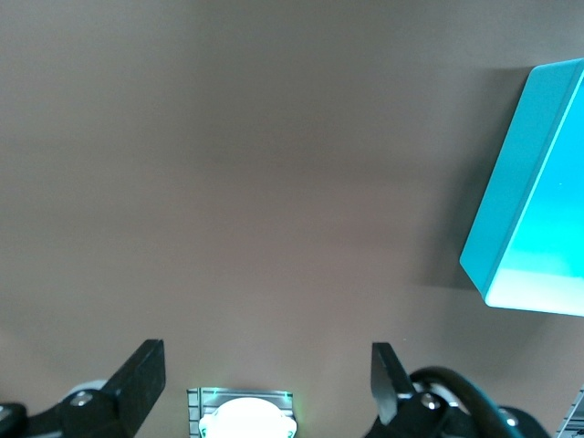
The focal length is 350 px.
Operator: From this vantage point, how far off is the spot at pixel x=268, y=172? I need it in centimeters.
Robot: 49.9 cm or so.
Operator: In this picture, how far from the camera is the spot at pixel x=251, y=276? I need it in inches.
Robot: Maybe 22.2 in.
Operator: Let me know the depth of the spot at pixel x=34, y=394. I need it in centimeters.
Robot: 64.6 cm.
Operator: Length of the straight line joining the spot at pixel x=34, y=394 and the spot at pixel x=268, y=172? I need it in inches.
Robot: approx 23.9 in
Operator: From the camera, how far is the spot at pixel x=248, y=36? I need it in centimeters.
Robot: 43.1 cm, roughly.
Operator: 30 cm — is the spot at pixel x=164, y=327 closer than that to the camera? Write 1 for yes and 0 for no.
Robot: 0
